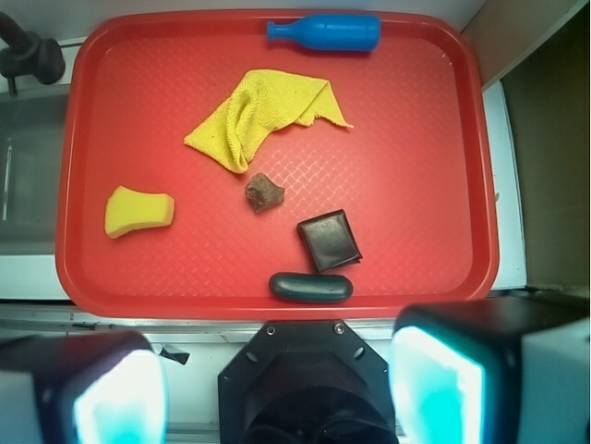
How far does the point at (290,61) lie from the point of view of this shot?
0.294 m
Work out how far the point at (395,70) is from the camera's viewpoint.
0.294 m
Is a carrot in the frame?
No
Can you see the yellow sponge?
Yes
